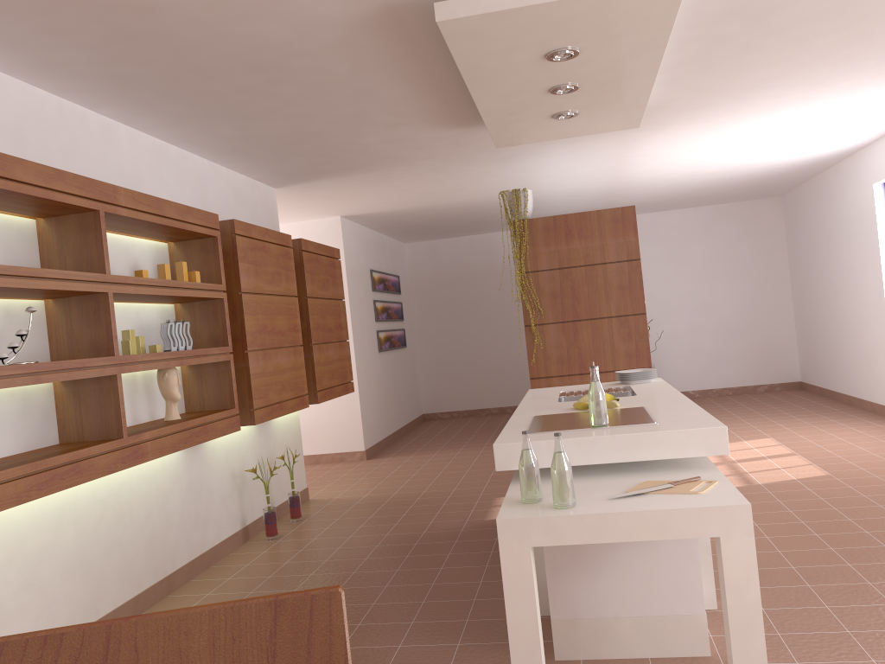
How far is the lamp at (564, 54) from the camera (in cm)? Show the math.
Edge pixels: (545, 57), (579, 50)
True size: about 14.6 cm
Size in pixels = sqrt((579 - 545)^2 + (57 - 50)^2) = 35 px
Focal length: about 770 px
Depth = focal length * true size / size in pixels = 770 * 14.6 / 35 = 321.2 cm
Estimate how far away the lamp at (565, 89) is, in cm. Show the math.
Edge pixels: (549, 91), (578, 86)
True size: about 14.8 cm
Size in pixels = sqrt((578 - 549)^2 + (91 - 86)^2) = 29 px
Depth = focal length * true size / size in pixels = 770 * 14.8 / 29 = 393.0 cm
